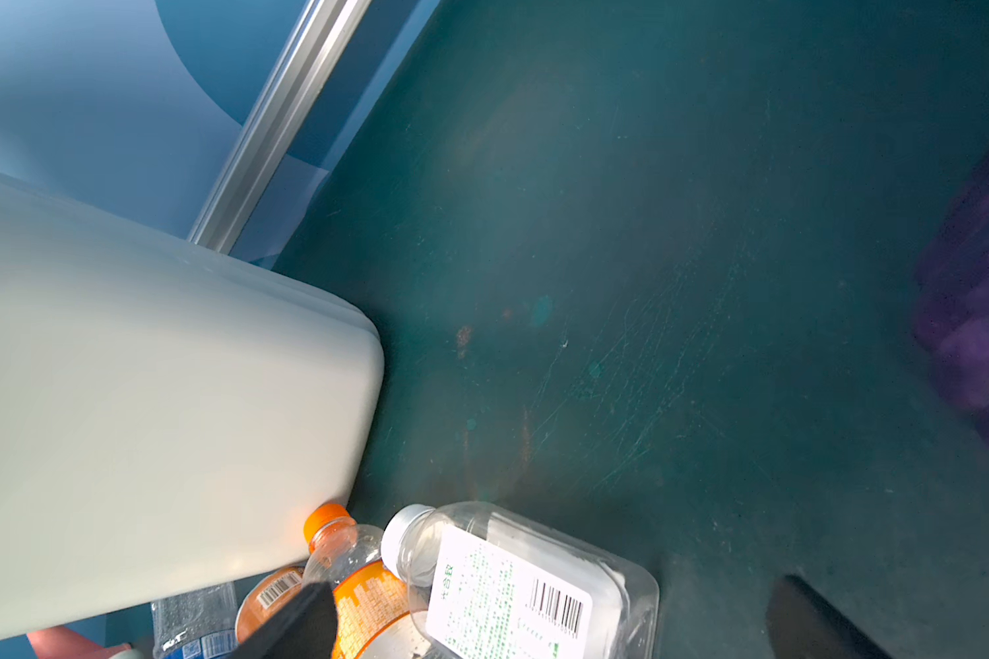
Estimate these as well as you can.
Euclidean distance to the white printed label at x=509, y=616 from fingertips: 0.13 m
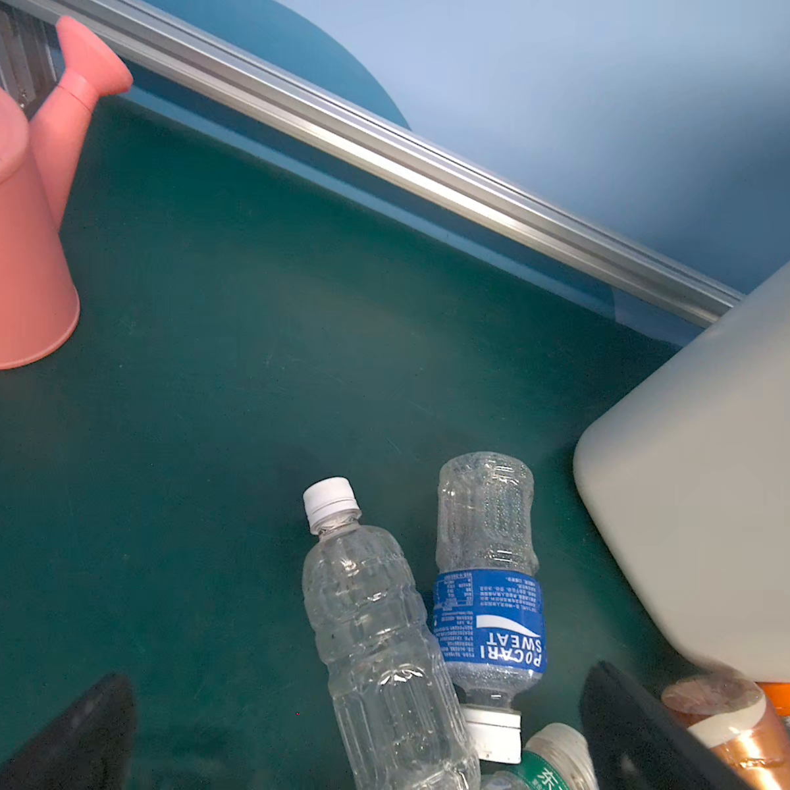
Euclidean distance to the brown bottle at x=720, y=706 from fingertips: 0.29 m
